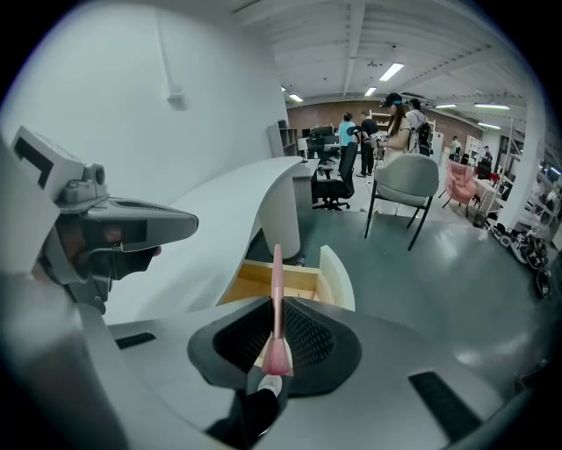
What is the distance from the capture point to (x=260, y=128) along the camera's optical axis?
1.212 metres

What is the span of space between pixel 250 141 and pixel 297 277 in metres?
1.280

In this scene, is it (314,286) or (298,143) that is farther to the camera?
(298,143)

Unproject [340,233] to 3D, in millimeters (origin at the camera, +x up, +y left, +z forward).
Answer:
(-31, -623, 1285)

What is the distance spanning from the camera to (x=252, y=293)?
1.322ft

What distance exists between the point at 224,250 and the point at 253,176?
1.515 feet

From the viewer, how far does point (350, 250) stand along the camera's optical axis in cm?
108.8

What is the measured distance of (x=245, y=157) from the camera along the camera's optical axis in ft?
3.533

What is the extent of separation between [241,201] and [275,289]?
311 mm

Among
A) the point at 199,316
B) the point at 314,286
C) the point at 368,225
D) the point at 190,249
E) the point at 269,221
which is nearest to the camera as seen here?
the point at 199,316

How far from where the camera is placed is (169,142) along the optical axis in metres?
0.506

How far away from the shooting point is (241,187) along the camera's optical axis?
18.93 inches

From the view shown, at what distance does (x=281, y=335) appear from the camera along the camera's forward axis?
9.6 centimetres

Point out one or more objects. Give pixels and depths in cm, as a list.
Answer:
- slim pink stick (277, 279): 12.0 cm
- open drawer (338, 278): 21.7 cm

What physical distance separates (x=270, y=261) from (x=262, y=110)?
1624 mm

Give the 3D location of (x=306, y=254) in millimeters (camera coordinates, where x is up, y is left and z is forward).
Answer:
(-215, -247, 1158)

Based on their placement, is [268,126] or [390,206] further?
[390,206]

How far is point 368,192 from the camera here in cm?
229.4
